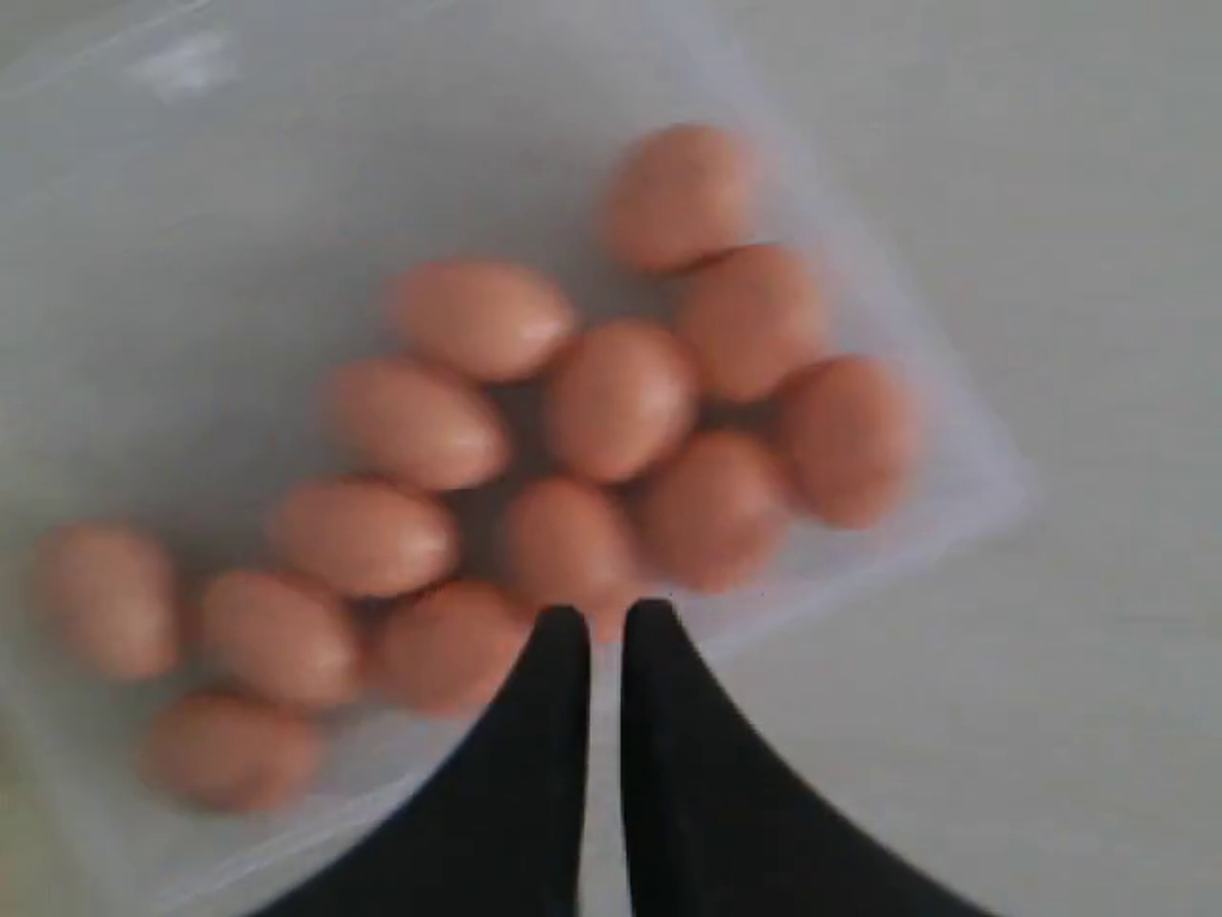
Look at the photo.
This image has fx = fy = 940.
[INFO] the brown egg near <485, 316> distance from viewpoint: 29.5 cm
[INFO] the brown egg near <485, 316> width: 5.4 cm
